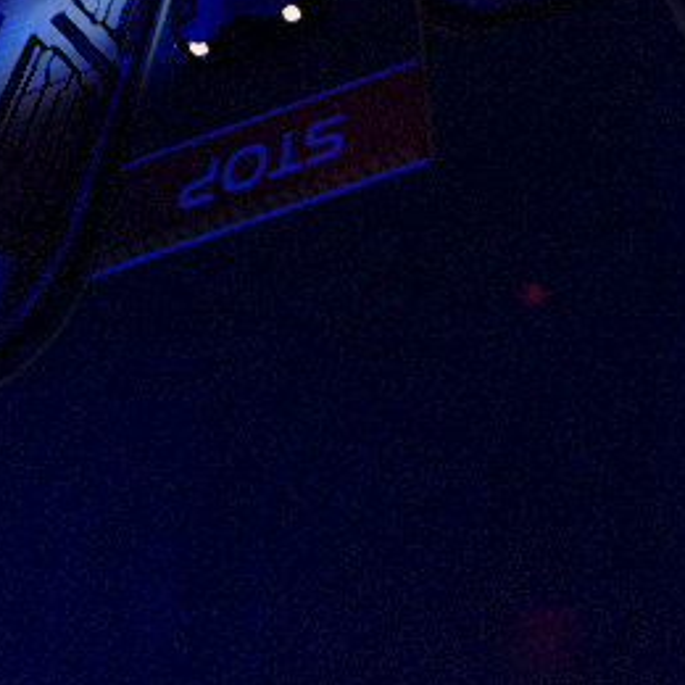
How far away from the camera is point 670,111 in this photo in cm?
762

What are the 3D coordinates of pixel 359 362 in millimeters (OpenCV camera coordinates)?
(203, 121, 8001)

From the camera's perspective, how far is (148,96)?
481 inches

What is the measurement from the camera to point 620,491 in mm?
6219

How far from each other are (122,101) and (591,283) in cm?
779

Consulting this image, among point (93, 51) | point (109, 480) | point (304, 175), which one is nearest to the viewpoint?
point (109, 480)

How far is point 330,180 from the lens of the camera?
9480mm

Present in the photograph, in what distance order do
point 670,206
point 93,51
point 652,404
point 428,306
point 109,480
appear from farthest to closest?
point 93,51, point 109,480, point 428,306, point 670,206, point 652,404

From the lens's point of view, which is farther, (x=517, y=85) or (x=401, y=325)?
(x=517, y=85)

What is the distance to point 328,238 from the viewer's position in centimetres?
902

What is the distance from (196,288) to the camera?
9.58 metres

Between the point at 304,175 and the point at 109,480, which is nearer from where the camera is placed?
the point at 109,480

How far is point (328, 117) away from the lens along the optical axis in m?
10.1

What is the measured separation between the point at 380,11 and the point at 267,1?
1.47 meters

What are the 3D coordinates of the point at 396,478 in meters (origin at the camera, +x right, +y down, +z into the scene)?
(0.49, 1.02, 7.23)

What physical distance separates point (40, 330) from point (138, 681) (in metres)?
4.32

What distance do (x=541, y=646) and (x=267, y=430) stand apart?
10.3 ft

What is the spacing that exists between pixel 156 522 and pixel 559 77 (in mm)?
5709

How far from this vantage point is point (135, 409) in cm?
907

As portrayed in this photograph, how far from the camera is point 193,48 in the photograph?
36.3 ft

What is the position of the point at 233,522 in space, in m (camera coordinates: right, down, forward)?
(-0.80, 1.37, 7.82)

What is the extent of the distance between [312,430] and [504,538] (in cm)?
209

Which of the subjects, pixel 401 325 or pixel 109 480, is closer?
pixel 401 325
